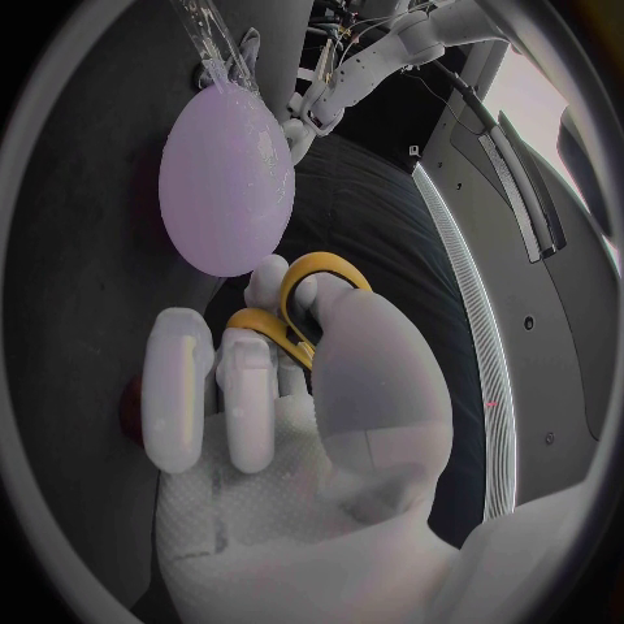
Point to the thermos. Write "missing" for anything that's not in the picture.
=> missing
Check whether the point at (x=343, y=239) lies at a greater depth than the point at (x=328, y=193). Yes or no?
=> no
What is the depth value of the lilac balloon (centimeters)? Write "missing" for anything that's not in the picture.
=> around 11.7cm
